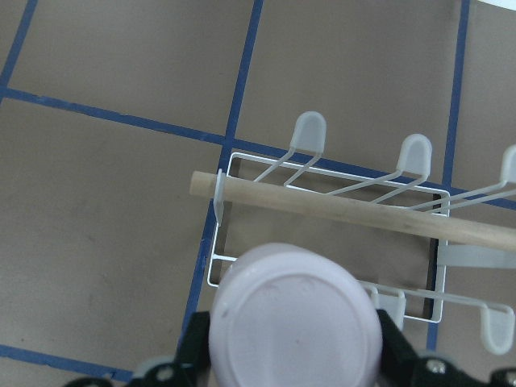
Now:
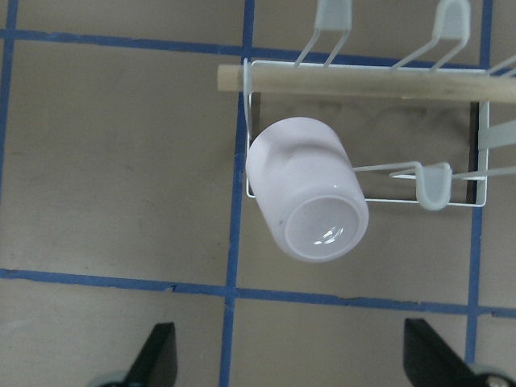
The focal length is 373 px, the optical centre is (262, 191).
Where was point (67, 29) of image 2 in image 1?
[57, 95]
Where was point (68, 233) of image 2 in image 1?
[11, 299]
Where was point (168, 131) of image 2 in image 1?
[138, 207]
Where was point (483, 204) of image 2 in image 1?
[438, 320]
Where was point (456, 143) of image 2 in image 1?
[417, 256]
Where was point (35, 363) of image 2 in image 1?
out of view
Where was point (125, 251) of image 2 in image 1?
[68, 326]
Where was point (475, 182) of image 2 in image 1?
[431, 300]
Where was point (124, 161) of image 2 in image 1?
[87, 231]
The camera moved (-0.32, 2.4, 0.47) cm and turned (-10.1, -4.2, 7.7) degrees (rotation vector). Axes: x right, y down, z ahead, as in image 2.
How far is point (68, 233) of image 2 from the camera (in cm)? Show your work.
Same point in image 1: (11, 299)
Lens distortion: small
With the camera's turn undone = (11, 299) rotated by (10.1, 4.2, -7.7) degrees = (69, 256)
Disparity in y = 256 - 233 = 23 px
Pixels from centre = 256 - 191 = 65 px
Depth = (focal length * move down - pixels from centre * move ahead) / disparity = (373 * 2.4 - 65 * 0.47) / 23 = (895.2 - 30.55) / 23 = 864.65 / 23 = 37.6 cm
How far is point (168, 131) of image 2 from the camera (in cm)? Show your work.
Same point in image 1: (138, 207)
Lens distortion: small
With the camera's turn undone = (138, 207) rotated by (10.1, 4.2, -7.7) degrees = (166, 156)
Disparity in y = 156 - 131 = 25 px
Pixels from centre = 156 - 191 = -35 px
Depth = (focal length * move down - pixels from centre * move ahead) / disparity = (373 * 2.4 - (-35) * 0.47) / 25 = (895.2 - (-16.45)) / 25 = 911.65 / 25 = 36.5 cm
